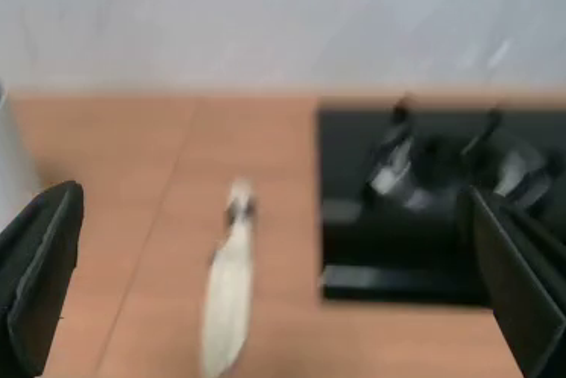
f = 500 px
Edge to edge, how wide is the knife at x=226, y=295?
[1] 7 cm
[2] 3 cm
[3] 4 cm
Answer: 3
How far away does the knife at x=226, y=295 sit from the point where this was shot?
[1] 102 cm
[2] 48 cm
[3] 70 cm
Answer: 2
